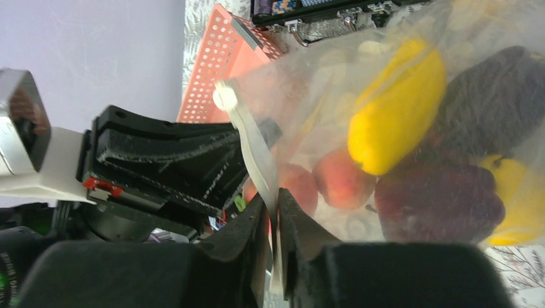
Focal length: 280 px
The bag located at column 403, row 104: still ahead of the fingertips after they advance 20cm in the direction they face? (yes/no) no
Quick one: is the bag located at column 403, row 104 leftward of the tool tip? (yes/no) no
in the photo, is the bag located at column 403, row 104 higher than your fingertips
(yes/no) yes
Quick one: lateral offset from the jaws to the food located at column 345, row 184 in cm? right by 4cm
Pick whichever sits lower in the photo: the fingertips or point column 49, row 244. point column 49, row 244
